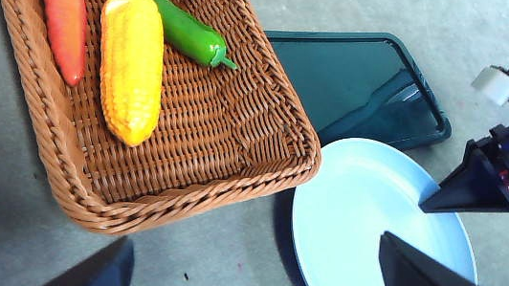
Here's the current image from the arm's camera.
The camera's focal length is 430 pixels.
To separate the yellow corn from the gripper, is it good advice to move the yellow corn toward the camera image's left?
yes
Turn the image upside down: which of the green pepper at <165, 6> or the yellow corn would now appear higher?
the yellow corn
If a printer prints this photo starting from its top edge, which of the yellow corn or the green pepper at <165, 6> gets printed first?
the green pepper
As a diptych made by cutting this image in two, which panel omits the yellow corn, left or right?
right
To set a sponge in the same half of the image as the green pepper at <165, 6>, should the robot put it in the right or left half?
left
